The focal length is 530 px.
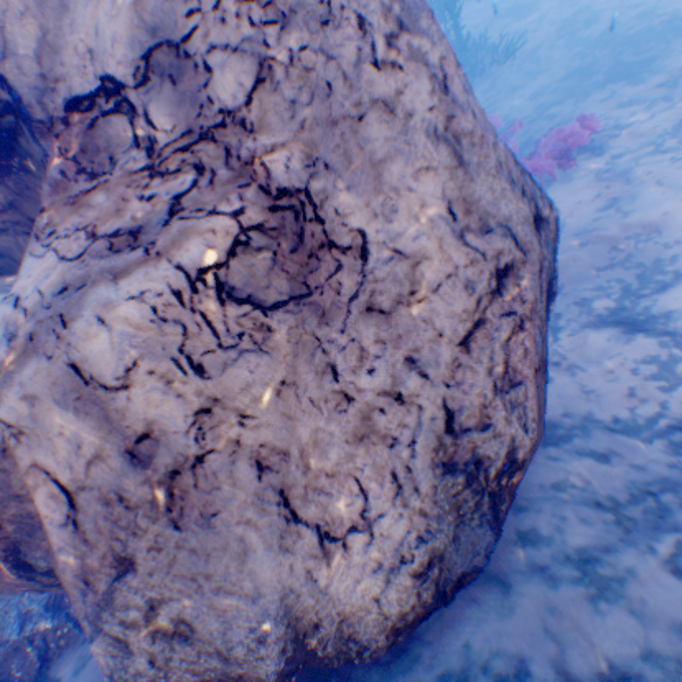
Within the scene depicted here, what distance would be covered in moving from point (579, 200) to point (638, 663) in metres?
7.75

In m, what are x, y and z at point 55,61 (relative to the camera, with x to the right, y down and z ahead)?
(-2.05, -2.00, 3.68)

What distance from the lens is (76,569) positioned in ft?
10.8

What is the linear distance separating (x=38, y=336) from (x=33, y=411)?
46 centimetres

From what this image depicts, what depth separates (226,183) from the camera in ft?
10.7

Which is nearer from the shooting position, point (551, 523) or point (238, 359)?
point (238, 359)

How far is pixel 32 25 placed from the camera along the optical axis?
3.60 m

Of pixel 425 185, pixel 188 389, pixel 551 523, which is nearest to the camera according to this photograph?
pixel 188 389

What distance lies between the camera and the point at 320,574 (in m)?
3.28

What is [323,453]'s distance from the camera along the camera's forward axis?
333 cm

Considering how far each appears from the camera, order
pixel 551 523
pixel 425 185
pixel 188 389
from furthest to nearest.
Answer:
pixel 551 523 → pixel 425 185 → pixel 188 389

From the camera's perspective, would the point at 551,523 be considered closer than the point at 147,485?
No

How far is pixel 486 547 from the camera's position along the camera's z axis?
12.1 feet

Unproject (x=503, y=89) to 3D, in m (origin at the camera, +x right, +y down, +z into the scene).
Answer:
(4.64, -7.24, 15.43)

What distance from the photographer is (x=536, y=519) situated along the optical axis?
4.31 meters

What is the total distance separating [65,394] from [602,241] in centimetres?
794

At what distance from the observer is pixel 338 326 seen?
3.33m

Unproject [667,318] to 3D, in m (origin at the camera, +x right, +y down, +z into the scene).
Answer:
(4.11, -0.28, 6.85)

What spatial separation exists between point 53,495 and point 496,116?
13.7 meters

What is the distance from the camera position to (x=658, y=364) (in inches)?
249

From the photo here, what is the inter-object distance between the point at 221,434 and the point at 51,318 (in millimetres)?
1284

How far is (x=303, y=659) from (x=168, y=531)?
1307 mm

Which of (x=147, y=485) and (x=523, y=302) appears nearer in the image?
(x=147, y=485)
